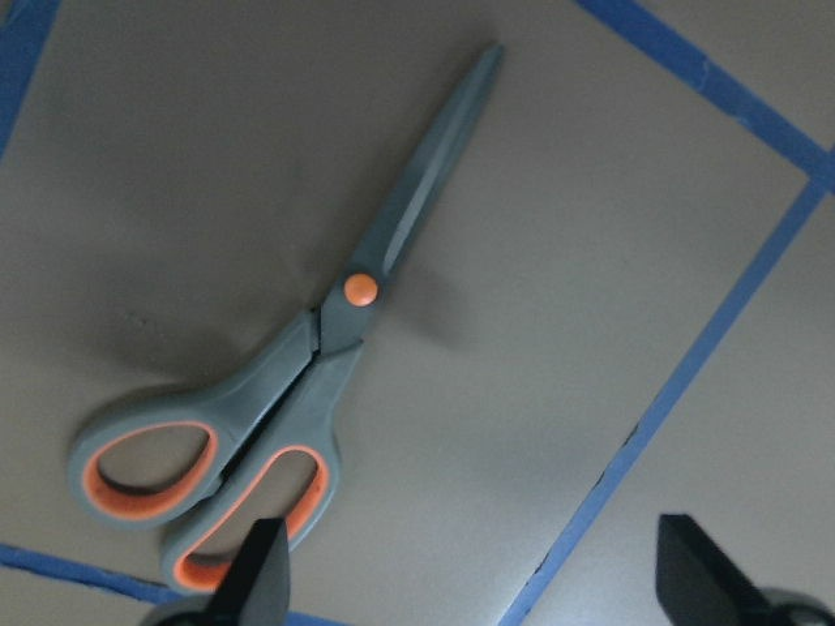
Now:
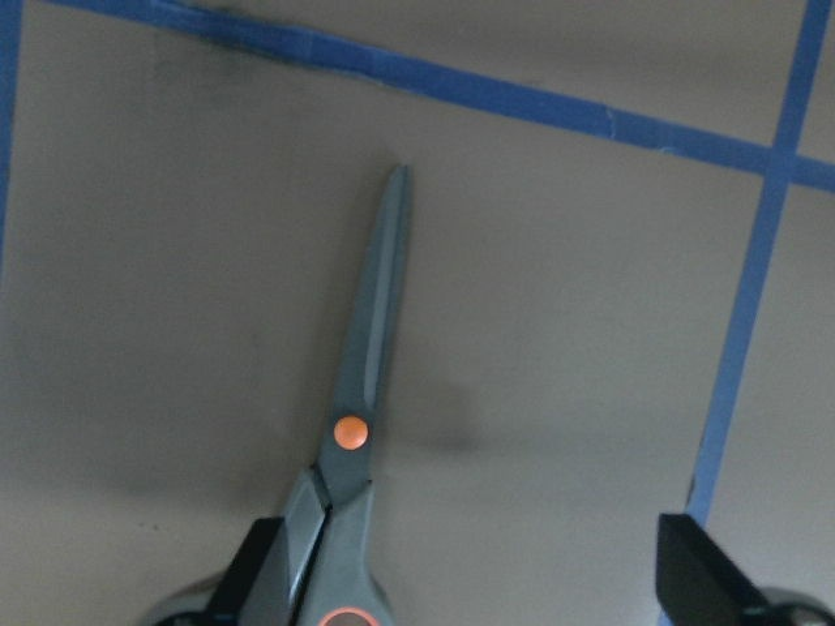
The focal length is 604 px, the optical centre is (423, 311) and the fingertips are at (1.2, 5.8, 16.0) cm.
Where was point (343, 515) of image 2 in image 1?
[328, 363]
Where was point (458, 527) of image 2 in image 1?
[424, 406]
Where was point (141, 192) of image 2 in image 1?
out of view
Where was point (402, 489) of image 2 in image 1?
[386, 357]
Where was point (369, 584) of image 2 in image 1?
[330, 432]
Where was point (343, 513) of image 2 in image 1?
[328, 361]
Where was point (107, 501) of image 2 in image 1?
[102, 283]
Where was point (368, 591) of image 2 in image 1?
[328, 437]
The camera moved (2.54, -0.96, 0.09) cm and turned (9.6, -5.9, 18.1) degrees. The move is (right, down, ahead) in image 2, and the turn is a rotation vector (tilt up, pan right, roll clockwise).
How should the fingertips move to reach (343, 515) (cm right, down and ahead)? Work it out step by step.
Same point in image 1: (328, 363)
Lens distortion: small
Corrected for the turn = (328, 363) rotated by (-9.6, 5.9, -18.1) degrees = (425, 483)
Parallax in x = 425 − 343 = 82 px
Pixels from centre = 425 − 423 = 2 px
Depth = (focal length × move right − pixels from centre × move ahead) / parallax = (604 × 2.54 − 2 × 0.09) / 82 = (1534.16 − 0.18) / 82 = 1533.98 / 82 = 18.7 cm
Right of the camera = (x − centre x) × depth / focal length = (343 − 423) × 18.7 / 604 = -2.5 cm
Down from the camera = (y − centre y) × depth / focal length = (515 − 311) × 18.7 / 604 = 6.3 cm
Offset = (right, down, depth) − fingertips = (-2.5, 6.3, 18.7) − (1.2, 5.8, 16.0) = (-3.7, 0.5, 2.7) cm
Would the fingertips close on that exact spot? no
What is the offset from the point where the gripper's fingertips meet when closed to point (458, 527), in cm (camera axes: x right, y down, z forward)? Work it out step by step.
Same point in image 1: (424, 406)
Lens distortion: small
Corrected for the turn = (424, 406) rotated by (-9.6, 5.9, -18.1) degrees = (534, 498)
Parallax in x = 534 − 458 = 76 px
Pixels from centre = 534 − 423 = 111 px
Depth = (focal length × move right − pixels from centre × move ahead) / parallax = (604 × 2.54 − 111 × 0.09) / 76 = (1534.16 − 9.99) / 76 = 1524.17 / 76 = 20.1 cm
Right of the camera = (x − centre x) × depth / focal length = (458 − 423) × 20.1 / 604 = 1.2 cm
Down from the camera = (y − centre y) × depth / focal length = (527 − 311) × 20.1 / 604 = 7.2 cm
Offset = (right, down, depth) − fingertips = (1.2, 7.2, 20.1) − (1.2, 5.8, 16.0) = (0.0, 1.4, 4.1) cm
Would the fingertips close on that exact spot? no
